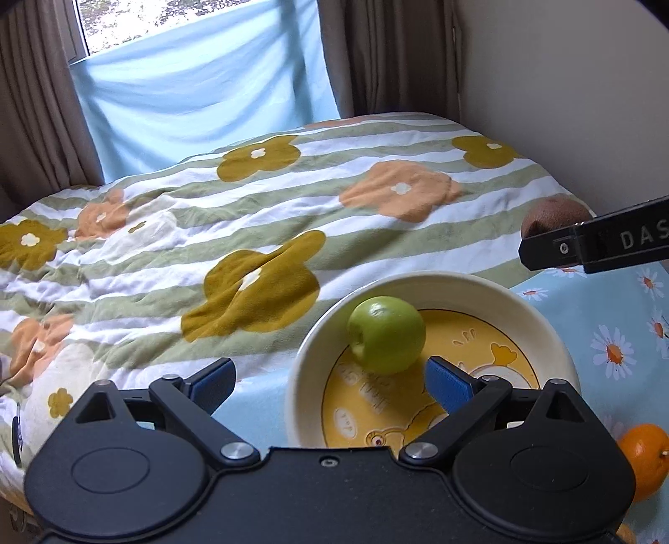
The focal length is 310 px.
Camera distance of pixel (x=580, y=194) (cm)? Just the number.
70.5
What is the distance between the camera and pixel (x=464, y=160) (cm)? Just the number.
77.4
Report the point-to-point distance between pixel (x=580, y=194) and pixel (x=166, y=351). Use cm. Just the number.
115.9
Depth estimate for pixel (x=136, y=138), please. Use cm. Just the number.
108.0
